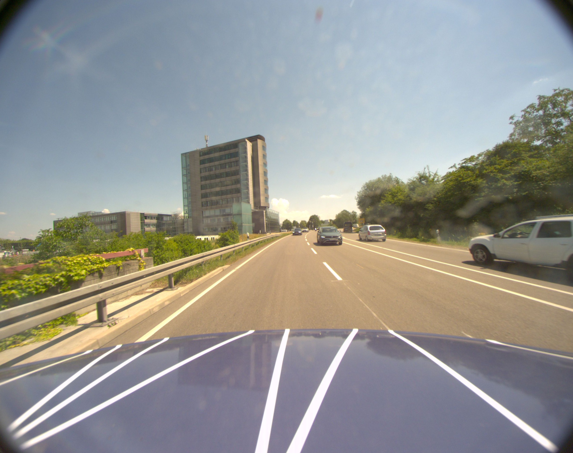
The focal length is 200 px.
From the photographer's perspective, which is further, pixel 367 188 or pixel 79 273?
pixel 367 188

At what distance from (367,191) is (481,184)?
28.0 metres

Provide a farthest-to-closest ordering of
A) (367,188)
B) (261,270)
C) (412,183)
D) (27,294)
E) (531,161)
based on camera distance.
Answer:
1. (367,188)
2. (412,183)
3. (531,161)
4. (261,270)
5. (27,294)

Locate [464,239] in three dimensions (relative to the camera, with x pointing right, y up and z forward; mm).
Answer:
(12873, -791, 14676)

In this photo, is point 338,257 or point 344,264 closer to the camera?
point 344,264

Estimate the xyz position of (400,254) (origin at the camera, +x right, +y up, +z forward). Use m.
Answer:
(5.99, -1.38, 10.71)

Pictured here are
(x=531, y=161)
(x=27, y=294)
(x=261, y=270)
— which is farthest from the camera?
(x=531, y=161)

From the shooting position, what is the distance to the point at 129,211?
79.7 metres

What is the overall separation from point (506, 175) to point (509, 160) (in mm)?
1853

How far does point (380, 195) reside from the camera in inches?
1603

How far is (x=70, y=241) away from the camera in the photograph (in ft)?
47.3

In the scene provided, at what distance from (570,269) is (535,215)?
13275 mm

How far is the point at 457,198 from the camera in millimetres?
18437

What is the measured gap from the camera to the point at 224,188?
261 ft

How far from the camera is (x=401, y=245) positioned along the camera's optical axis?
15.2 metres

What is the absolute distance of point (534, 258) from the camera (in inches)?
221

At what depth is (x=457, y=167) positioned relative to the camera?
17.1 m

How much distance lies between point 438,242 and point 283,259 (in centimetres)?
1214

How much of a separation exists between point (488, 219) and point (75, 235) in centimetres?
3031

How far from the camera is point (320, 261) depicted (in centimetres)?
950

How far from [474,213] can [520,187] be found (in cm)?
303

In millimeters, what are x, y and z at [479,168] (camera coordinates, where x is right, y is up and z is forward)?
(15728, 4919, 16503)

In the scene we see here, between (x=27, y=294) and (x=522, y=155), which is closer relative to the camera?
(x=27, y=294)
